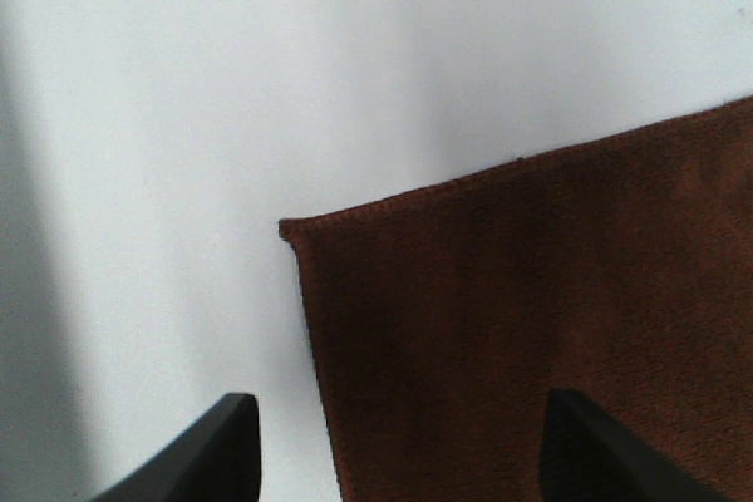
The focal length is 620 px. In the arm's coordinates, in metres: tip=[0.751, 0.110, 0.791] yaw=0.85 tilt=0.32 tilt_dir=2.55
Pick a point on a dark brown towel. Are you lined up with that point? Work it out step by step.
Dark brown towel: pixel (623, 269)
Spot straight below the gripper: (402, 373)
Error right in the picture ≈ 0.062 m
Error up in the picture ≈ 0.032 m
Picture right, in the arm's axes = (cos(yaw), sin(yaw)) = (cos(0.85), sin(0.85)) = (0.660, 0.751)
Picture up, in the arm's axes = (-sin(yaw), cos(yaw)) = (-0.751, 0.660)
Move = error right × picture right + error up × picture up = 0.062 × (0.660, 0.751) + 0.032 × (-0.751, 0.660) = (0.017, 0.068) m
Target = tip + move = (0.751, 0.110) + (0.017, 0.068) = (0.768, 0.178) m
Length of the move = √(0.017² + 0.068²) = 0.070 m
Lined up (within 0.02 m)? 0.070 ≥ 0.02, so no
